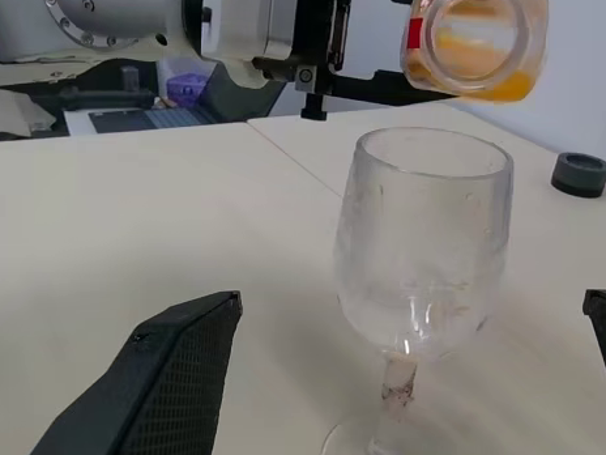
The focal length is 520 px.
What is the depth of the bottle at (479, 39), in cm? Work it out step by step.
Real size ~ 5.5 cm
Edge pixels: (408, 26), (544, 51)
Apparent size = sqrt((544 - 408)**2 + (51 - 26)**2) = 138 px
Distance = focal length * real size / apparent size = 520 * 5.5 / 138 = 20.7 cm
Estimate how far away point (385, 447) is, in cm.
28.3
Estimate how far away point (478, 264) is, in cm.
19.6
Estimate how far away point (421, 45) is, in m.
0.21
